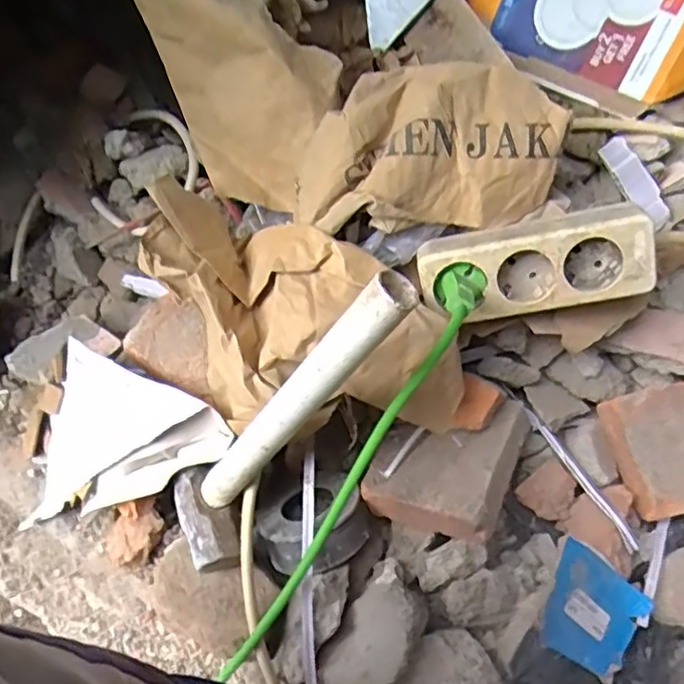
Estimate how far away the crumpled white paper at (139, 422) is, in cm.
53.1
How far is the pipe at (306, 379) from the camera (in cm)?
41.2
